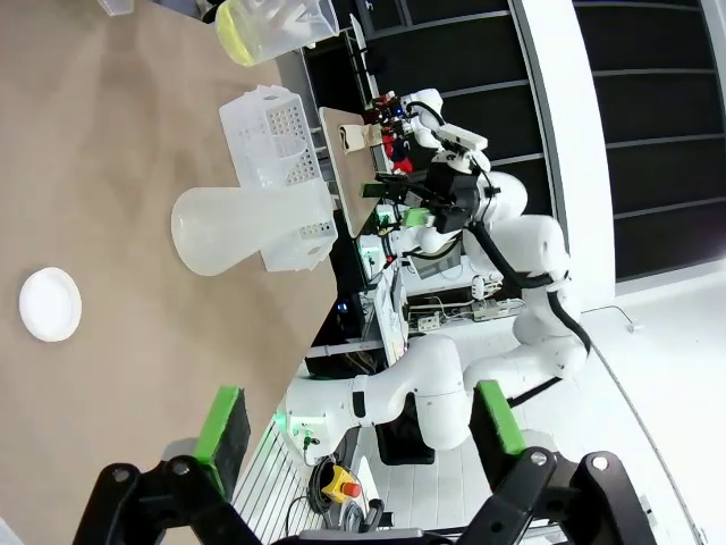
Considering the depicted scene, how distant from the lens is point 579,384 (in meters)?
3.329

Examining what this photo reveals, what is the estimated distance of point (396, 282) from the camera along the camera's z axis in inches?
104.47

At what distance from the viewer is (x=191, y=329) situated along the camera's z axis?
1.369 ft

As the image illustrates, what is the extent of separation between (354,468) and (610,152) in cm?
426.9

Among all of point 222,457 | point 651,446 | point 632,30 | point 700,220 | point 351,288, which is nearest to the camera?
point 222,457

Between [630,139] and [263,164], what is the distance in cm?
458.8

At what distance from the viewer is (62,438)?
22.4 centimetres

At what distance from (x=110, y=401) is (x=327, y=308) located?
61.4 cm

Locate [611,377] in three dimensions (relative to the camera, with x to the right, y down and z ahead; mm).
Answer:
(2307, 898, 3221)

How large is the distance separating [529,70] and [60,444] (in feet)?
15.253

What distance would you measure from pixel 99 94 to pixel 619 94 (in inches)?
186.78

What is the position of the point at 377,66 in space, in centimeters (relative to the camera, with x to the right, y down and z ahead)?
(16.9, -227.4, 397.9)

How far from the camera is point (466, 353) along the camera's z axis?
4248mm

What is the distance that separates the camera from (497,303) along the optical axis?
470.3cm

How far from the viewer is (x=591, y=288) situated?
14.336 ft

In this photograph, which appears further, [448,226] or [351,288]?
[351,288]

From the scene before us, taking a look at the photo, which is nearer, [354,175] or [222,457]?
[222,457]

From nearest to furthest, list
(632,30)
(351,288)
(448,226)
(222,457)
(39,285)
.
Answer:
(222,457) < (39,285) < (448,226) < (351,288) < (632,30)

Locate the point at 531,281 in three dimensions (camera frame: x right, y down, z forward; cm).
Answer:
(29.4, 0.2, 66.9)

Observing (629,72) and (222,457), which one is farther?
(629,72)

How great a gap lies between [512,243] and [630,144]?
4311 mm

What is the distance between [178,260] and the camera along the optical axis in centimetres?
41.7

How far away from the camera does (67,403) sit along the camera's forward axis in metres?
0.238
